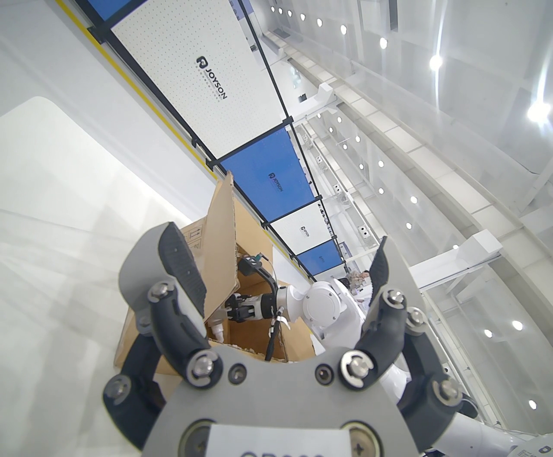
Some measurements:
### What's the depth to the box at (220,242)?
30.3 cm.

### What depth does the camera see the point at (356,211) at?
Somewhere near 713.7 cm.

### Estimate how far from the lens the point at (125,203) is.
Somewhere near 43.6 cm.

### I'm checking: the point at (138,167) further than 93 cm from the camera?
Yep

